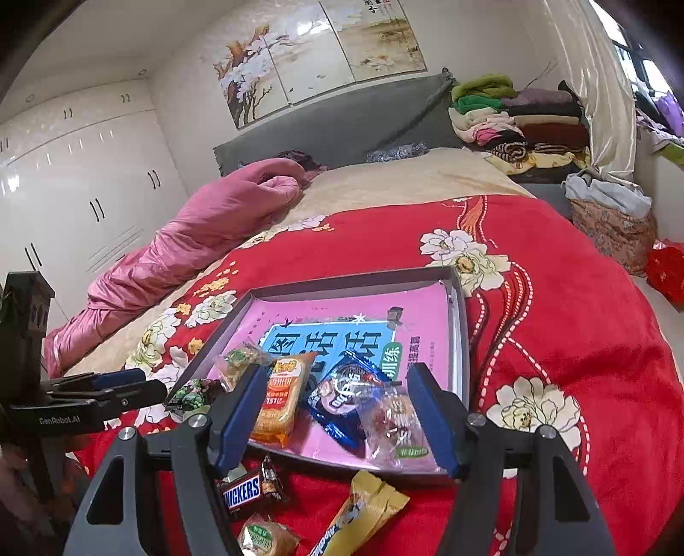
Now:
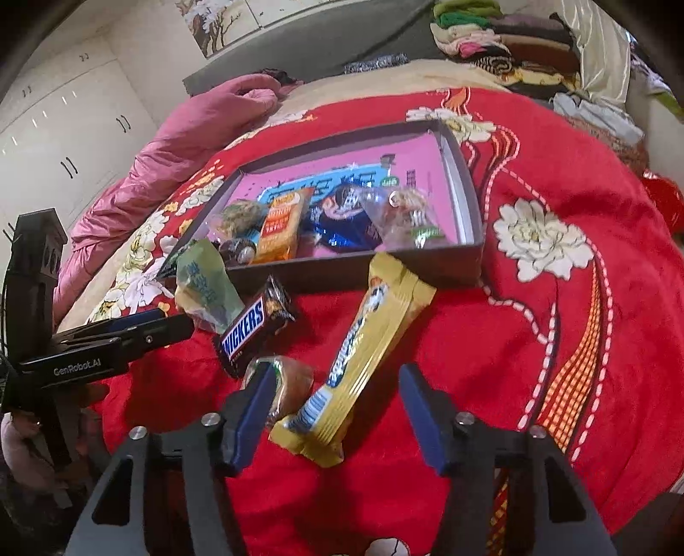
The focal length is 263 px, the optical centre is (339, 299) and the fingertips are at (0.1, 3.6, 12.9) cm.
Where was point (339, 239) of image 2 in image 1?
[333, 428]
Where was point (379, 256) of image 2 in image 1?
[361, 473]
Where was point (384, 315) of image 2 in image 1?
[357, 525]
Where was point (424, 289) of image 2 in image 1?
[399, 498]
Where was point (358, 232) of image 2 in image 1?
[350, 429]
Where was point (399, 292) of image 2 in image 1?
[375, 502]
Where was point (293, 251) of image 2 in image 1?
[289, 432]
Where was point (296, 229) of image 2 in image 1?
[294, 409]
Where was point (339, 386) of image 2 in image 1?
out of view
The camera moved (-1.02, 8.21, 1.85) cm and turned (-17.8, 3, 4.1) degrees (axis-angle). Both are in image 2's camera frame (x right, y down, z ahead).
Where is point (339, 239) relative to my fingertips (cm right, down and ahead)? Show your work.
Match in image 1: (333, 428)
Lens distortion: too large to triangulate
Depth ≈ 18.8 cm
Right of the camera = (x - centre x) · depth / focal length = (339 - 339) · 18.8 / 263 = 0.0 cm
Down from the camera = (y - centre y) · depth / focal length = (239 - 299) · 18.8 / 263 = -4.3 cm
Offset = (right, down, depth) - fingertips = (0.0, -4.3, 18.8) - (0.1, 3.6, 12.9) = (-0.1, -7.9, 5.9) cm
Would the fingertips close on that exact spot? no
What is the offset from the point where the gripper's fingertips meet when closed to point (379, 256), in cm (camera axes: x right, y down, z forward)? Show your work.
Match in image 1: (361, 473)
Lens distortion: too large to triangulate
Depth ≈ 14.1 cm
Right of the camera = (x - centre x) · depth / focal length = (379 - 339) · 14.1 / 263 = 2.1 cm
Down from the camera = (y - centre y) · depth / focal length = (256 - 299) · 14.1 / 263 = -2.3 cm
Offset = (right, down, depth) - fingertips = (2.1, -2.3, 14.1) - (0.1, 3.6, 12.9) = (2.0, -5.9, 1.2) cm
Would the fingertips close on that exact spot? no
